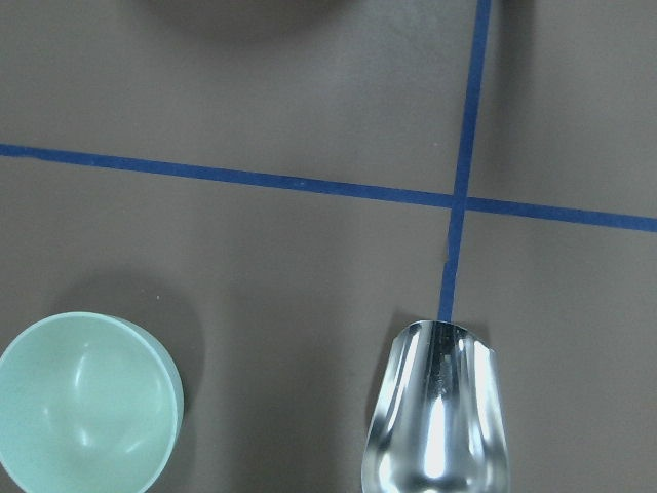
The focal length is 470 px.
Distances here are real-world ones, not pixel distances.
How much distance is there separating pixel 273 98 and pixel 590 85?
23.4 centimetres

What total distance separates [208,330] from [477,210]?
22.3 cm

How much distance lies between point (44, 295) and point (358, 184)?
26.7 centimetres

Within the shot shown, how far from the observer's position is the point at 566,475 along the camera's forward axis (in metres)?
0.341

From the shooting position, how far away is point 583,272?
1.123 feet

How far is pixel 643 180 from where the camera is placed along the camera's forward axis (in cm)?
34.0

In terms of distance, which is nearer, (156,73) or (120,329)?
(120,329)

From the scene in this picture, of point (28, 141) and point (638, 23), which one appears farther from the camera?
point (28, 141)

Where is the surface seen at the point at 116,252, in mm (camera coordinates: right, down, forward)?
(-169, 6, 376)

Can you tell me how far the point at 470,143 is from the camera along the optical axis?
13.84 inches

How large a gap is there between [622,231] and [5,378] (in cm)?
44.9

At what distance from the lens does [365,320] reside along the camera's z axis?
356 millimetres

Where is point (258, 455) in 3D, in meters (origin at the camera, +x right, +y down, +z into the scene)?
(-0.055, 0.161, 0.362)

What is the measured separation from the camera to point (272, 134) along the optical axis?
1.199 ft

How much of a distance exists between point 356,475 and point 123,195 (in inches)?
11.04

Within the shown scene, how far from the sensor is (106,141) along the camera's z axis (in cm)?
37.8

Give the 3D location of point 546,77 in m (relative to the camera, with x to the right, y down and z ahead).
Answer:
(0.159, -0.123, 0.347)

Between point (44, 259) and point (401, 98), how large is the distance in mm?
310

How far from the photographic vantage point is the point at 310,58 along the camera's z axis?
1.194 ft

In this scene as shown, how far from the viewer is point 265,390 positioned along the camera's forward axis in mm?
363

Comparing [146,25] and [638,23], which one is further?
[146,25]
